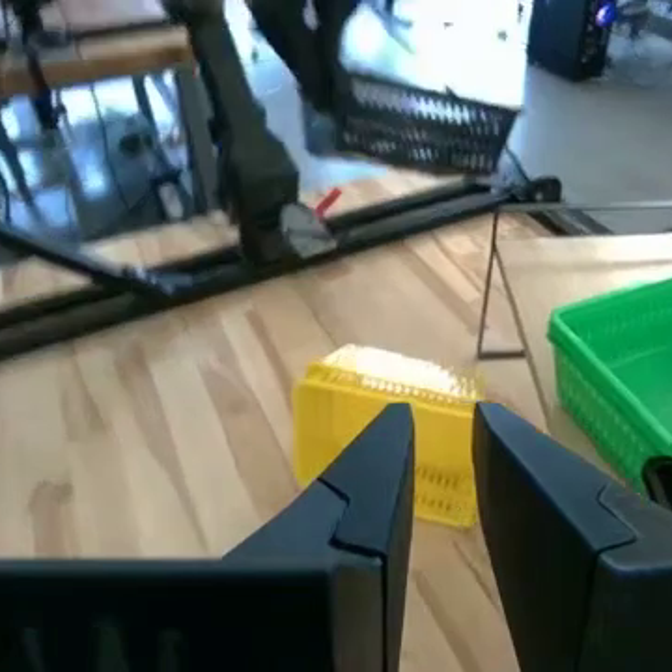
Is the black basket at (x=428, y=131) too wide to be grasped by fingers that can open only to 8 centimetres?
No
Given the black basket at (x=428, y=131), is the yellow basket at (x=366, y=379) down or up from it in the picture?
Down
